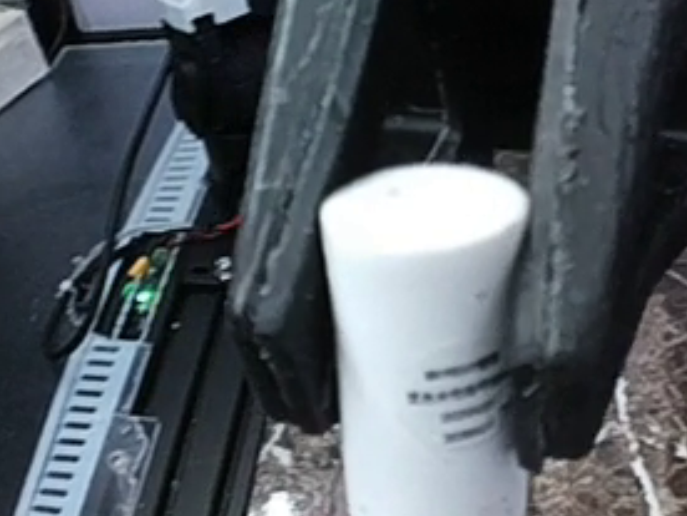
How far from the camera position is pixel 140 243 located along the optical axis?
0.560 m

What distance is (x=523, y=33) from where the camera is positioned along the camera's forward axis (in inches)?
4.76

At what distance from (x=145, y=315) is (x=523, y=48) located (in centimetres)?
42.7

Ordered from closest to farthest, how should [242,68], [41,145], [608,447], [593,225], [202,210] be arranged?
[593,225] < [608,447] < [242,68] < [202,210] < [41,145]

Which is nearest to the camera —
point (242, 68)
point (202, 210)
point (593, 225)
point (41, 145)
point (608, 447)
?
point (593, 225)

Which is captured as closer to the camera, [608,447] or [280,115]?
[280,115]

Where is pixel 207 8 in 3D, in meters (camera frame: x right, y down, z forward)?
(-0.075, -0.133, 0.446)

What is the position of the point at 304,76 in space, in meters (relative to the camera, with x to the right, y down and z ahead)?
(-0.003, -0.015, 0.071)

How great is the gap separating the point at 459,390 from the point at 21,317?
20.27 inches

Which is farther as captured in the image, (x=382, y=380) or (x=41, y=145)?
(x=41, y=145)

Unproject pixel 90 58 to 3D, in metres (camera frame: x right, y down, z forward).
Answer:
(-0.232, -0.177, 0.742)

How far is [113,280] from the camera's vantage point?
0.539m

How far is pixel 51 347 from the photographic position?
50.6cm

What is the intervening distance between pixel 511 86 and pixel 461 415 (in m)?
0.076

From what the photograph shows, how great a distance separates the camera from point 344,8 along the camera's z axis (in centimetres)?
7.3

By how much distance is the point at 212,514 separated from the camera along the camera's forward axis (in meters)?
0.420

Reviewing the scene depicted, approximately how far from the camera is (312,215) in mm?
65

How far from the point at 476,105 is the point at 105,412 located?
39.0 cm

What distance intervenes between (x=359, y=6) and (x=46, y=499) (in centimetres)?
42.4

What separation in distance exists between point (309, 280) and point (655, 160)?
0.091 ft

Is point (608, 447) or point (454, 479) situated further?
point (608, 447)

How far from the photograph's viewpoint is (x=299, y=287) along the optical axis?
0.212 feet

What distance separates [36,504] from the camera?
0.432m
